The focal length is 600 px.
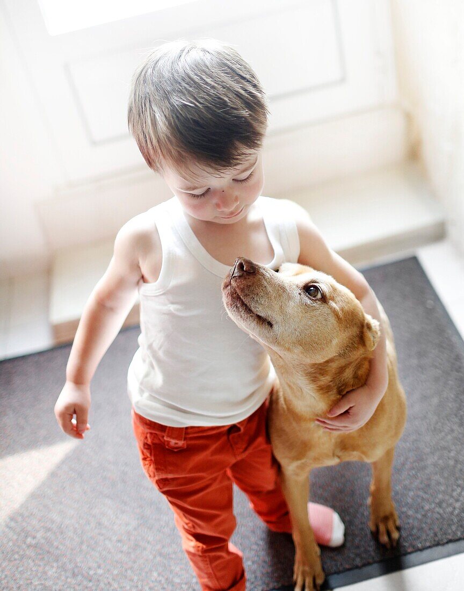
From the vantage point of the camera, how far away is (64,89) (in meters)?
1.68

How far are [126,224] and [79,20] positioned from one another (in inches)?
36.2

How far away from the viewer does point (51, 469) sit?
1.38 meters

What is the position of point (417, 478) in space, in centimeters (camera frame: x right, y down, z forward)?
(37, 37, 121)

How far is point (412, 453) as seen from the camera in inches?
49.4

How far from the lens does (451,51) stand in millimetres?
1375

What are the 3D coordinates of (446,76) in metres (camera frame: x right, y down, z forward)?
(0.52, -0.53, 1.45)

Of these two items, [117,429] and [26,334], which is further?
[26,334]

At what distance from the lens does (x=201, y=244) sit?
3.15 feet

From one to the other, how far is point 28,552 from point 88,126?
113 centimetres

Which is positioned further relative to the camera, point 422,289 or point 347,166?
point 347,166

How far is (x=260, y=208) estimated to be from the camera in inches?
39.9

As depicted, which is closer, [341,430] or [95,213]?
[341,430]

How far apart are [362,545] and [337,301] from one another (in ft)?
1.77

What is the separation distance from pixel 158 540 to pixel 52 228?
3.47 ft

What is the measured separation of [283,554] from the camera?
3.80ft

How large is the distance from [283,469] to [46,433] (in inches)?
26.5

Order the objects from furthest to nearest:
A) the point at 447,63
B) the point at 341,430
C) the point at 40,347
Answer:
the point at 40,347
the point at 447,63
the point at 341,430

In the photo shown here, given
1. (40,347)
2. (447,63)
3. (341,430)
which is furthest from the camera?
(40,347)

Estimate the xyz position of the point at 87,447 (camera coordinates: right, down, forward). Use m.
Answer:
(-0.34, 0.36, 1.41)

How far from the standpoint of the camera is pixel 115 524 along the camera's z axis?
1.25 meters

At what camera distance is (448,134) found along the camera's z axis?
1.55 m

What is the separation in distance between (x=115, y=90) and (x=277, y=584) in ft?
4.29
